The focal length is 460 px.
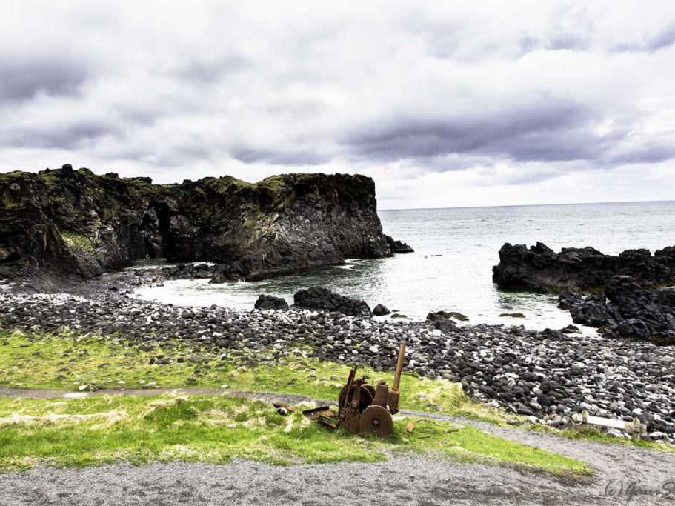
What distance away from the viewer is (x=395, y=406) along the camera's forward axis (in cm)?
1109

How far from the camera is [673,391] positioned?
16926mm

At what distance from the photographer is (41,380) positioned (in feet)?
52.2

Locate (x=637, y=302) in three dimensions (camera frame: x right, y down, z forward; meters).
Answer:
(20.45, 3.39, 32.13)

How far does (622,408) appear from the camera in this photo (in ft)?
48.6

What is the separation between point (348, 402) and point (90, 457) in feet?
18.4

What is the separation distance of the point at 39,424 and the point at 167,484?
4.69 metres

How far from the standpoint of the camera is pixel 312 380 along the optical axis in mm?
16469

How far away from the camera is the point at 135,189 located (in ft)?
236

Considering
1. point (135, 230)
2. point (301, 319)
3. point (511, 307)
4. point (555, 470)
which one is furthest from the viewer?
point (135, 230)

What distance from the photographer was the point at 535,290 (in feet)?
147

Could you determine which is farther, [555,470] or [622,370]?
[622,370]

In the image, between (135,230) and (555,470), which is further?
(135,230)

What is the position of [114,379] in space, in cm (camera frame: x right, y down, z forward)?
(-781, 443, 1607)

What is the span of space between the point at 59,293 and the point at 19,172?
1932 cm

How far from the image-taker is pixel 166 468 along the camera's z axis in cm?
903

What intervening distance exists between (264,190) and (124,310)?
40731mm

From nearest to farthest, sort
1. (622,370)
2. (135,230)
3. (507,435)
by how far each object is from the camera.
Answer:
1. (507,435)
2. (622,370)
3. (135,230)

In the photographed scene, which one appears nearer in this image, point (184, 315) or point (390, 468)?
point (390, 468)

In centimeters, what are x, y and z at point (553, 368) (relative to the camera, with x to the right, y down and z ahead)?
(862, 461, 1871)

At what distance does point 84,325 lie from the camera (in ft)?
80.1

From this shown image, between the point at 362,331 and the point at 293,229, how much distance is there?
4476cm

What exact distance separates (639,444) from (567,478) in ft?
13.9
